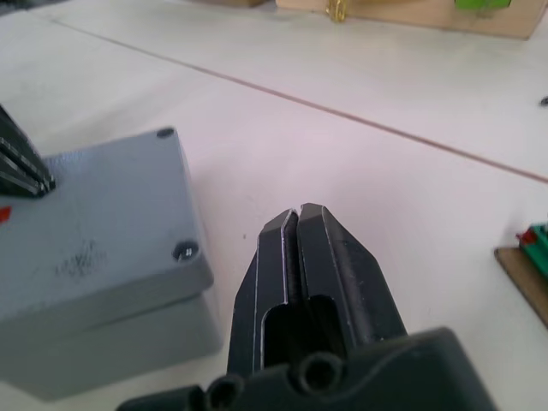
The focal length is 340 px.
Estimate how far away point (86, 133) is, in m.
0.257
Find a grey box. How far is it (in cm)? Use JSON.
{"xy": [111, 342], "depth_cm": 10.5}
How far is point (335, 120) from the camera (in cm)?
24.1
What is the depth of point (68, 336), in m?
0.097
